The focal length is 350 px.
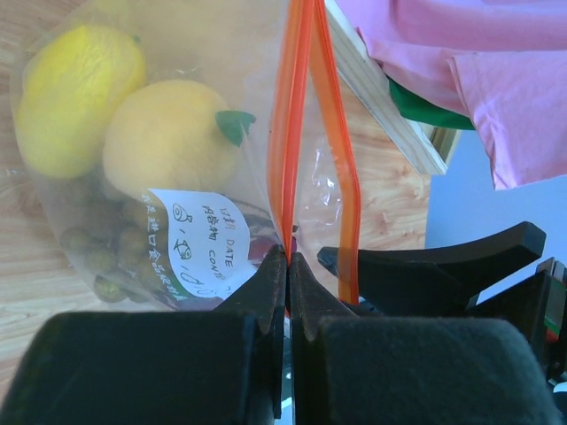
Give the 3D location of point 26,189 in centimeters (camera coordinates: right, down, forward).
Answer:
(-20.7, -2.1, 26.9)

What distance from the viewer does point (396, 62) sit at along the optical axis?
414 mm

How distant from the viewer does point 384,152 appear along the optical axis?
0.578 meters

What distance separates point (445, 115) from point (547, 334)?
375 millimetres

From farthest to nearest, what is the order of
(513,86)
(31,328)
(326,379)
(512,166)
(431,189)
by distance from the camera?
(431,189) → (512,166) → (513,86) → (31,328) → (326,379)

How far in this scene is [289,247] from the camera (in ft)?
0.437

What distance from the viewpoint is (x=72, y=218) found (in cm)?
28.1

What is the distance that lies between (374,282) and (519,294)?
0.073m

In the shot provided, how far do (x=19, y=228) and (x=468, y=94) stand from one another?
0.412 metres

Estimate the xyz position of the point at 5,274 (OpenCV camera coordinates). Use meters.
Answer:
(-0.222, 0.046, 0.268)

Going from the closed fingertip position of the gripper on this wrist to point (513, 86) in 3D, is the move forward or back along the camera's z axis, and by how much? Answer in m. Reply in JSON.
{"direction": "forward", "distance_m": 0.160}

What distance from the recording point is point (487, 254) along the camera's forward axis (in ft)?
0.515

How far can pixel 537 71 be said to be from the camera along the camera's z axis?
297 mm

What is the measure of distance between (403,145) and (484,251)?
458 mm

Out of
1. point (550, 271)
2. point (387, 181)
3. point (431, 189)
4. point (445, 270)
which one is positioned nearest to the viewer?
point (550, 271)

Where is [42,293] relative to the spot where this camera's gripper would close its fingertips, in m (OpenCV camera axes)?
(-0.205, 0.047, 0.137)

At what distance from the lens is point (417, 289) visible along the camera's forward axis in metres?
0.185

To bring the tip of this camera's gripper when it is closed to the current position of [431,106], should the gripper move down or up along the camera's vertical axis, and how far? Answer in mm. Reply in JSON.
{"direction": "up", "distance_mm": 161}

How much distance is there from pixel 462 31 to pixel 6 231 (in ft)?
1.680

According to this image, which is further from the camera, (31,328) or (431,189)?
(431,189)

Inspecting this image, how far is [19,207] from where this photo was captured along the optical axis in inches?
10.56

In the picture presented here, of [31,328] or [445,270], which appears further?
[31,328]

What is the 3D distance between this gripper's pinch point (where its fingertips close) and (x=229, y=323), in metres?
0.115

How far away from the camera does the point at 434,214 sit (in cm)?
75.3

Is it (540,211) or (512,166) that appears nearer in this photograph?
(512,166)

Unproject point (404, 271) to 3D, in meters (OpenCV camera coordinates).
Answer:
(0.062, 0.030, 0.185)

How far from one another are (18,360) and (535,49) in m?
0.576
